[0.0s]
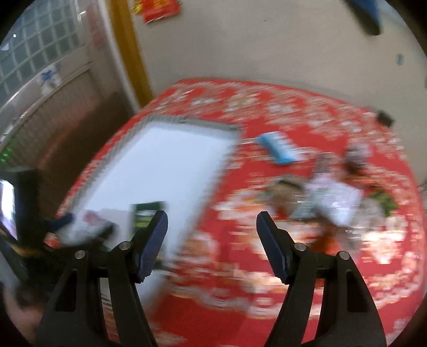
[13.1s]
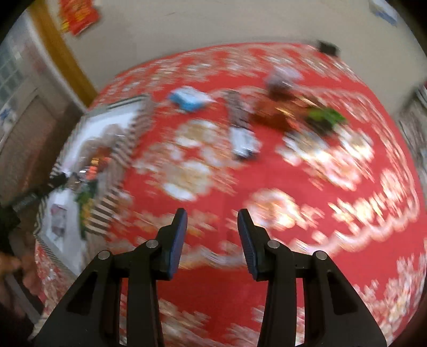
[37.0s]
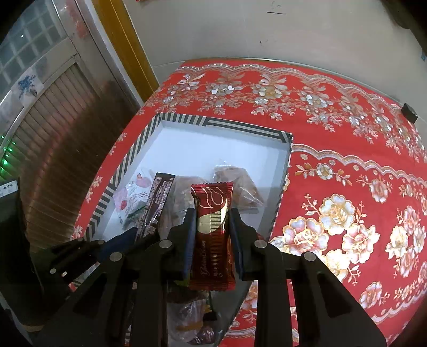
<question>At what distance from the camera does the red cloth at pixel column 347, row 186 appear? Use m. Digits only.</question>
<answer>0.178</answer>
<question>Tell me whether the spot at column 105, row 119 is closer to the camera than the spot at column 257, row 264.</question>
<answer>nope</answer>
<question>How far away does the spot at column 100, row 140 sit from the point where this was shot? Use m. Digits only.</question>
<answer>0.454</answer>
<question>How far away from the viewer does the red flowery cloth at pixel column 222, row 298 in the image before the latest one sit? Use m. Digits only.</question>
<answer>0.129</answer>
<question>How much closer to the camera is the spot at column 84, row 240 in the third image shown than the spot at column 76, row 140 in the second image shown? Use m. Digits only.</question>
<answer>0.174</answer>
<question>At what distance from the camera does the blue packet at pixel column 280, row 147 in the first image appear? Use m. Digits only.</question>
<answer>0.240</answer>
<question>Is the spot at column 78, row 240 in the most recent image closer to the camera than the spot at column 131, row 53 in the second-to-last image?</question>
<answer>yep</answer>
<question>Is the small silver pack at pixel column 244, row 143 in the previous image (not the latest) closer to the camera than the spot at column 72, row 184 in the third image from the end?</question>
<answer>yep</answer>
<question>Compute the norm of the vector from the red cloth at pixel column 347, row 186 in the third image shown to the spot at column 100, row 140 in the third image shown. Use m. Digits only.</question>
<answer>0.646</answer>
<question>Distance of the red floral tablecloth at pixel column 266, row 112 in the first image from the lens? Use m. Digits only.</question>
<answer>0.339</answer>
